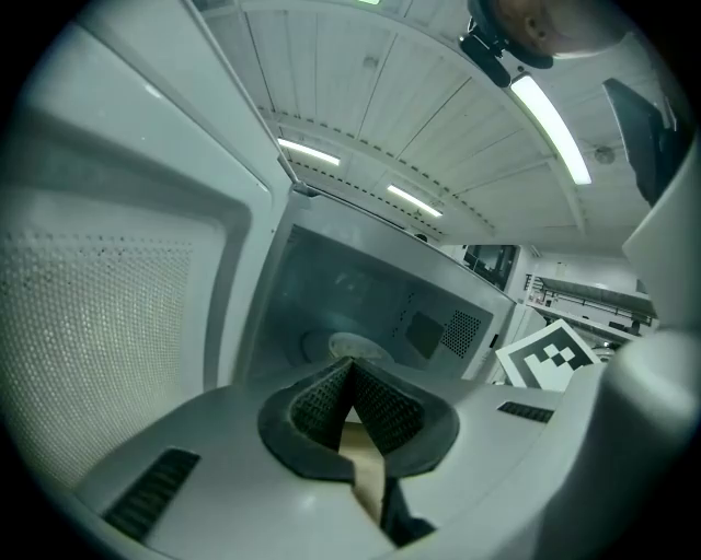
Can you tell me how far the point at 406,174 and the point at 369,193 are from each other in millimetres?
1617

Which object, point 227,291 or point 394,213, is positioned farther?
point 394,213

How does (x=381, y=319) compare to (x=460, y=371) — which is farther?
(x=381, y=319)

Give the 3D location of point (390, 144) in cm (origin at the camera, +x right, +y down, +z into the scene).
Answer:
(60.5, -202.5, 209.6)

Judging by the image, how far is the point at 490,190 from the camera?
6.502ft

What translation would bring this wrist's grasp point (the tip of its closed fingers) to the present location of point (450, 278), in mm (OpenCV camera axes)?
(100, -52, 54)

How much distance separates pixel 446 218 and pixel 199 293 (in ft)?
13.685

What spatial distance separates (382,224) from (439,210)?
11.510 feet

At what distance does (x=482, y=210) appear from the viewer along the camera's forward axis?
2574 millimetres

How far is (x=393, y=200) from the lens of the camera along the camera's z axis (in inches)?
149.47

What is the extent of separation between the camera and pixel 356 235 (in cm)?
14.4

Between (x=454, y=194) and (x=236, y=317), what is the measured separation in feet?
11.598

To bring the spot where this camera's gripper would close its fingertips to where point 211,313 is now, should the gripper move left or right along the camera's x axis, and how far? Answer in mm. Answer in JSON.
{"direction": "left", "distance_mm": 93}

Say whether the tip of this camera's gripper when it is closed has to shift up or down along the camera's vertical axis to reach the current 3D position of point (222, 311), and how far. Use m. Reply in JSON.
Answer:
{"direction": "up", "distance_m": 0.032}

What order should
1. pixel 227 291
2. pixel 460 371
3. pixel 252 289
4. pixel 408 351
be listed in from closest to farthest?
pixel 227 291 → pixel 252 289 → pixel 460 371 → pixel 408 351

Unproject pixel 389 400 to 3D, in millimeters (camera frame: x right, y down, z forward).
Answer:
(19, 60, 68)

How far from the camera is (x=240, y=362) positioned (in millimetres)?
131

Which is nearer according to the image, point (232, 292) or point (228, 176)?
point (228, 176)

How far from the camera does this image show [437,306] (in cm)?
31.0

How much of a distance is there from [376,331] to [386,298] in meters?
0.102

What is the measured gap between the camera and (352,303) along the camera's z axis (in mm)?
436

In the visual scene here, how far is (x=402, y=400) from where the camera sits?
2.38 inches

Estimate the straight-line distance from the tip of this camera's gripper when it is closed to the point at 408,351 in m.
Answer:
0.280

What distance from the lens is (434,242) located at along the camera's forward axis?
460.1 centimetres

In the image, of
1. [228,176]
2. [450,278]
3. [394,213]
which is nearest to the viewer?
[228,176]

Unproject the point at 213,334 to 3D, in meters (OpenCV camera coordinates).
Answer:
(-0.090, 0.037, 0.087)

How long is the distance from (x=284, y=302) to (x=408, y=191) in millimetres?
3104
